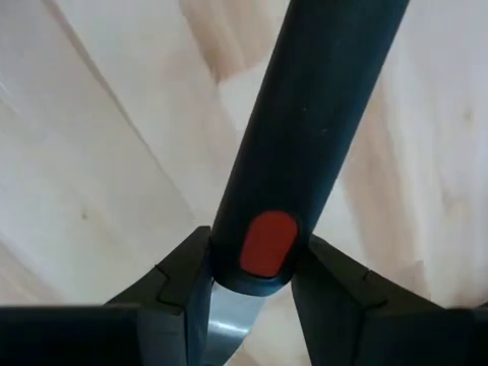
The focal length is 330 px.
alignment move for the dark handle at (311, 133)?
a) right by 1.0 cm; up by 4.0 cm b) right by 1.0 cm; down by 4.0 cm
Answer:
a
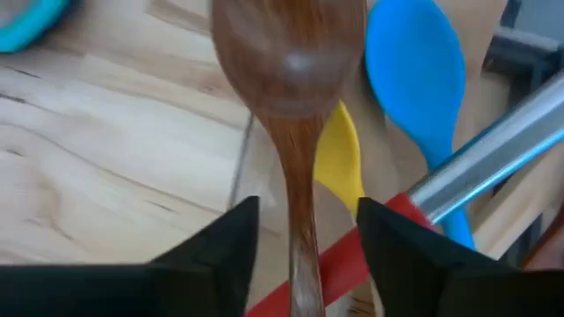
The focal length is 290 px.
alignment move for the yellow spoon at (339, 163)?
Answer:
Right by 1.5 cm; up by 0.9 cm.
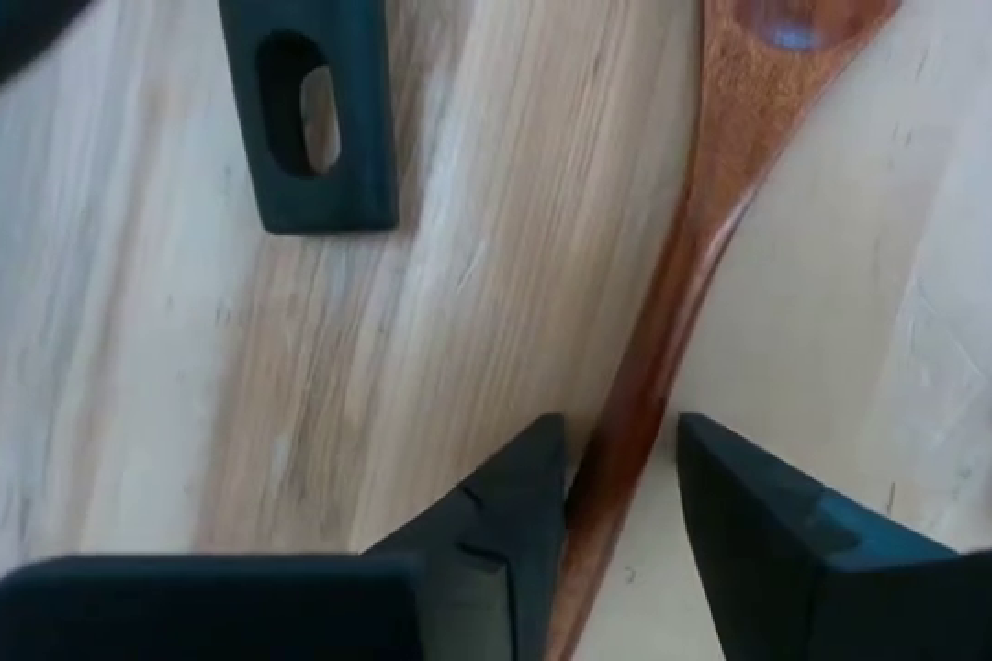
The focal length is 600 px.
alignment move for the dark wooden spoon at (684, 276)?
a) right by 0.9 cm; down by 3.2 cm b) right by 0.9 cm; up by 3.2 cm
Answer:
b
